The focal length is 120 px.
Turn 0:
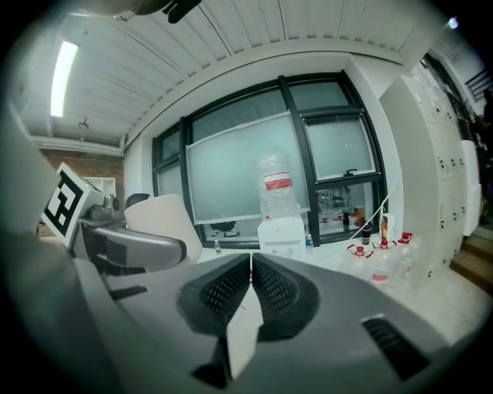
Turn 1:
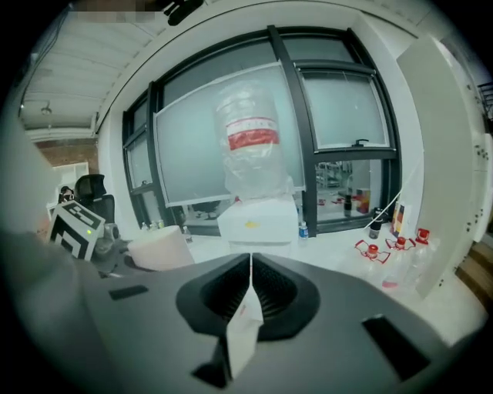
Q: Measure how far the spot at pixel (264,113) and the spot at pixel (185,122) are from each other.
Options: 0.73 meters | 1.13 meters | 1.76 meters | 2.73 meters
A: 1.13 meters
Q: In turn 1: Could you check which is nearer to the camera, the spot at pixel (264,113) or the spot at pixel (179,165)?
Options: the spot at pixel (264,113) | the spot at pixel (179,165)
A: the spot at pixel (264,113)
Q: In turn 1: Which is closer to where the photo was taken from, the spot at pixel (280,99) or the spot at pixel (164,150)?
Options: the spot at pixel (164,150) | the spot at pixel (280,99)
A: the spot at pixel (280,99)
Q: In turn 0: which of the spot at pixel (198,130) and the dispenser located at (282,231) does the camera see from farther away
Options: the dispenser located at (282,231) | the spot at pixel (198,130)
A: the spot at pixel (198,130)
